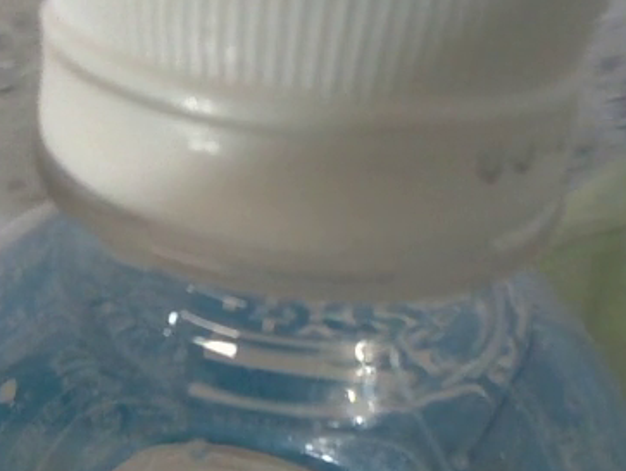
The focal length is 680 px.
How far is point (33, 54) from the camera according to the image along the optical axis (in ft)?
1.333

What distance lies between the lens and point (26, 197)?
1.623 feet

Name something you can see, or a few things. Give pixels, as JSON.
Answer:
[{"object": "blue-tinted bottle", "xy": [262, 445]}]

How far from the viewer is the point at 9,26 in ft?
1.290

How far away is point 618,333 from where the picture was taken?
0.329 meters
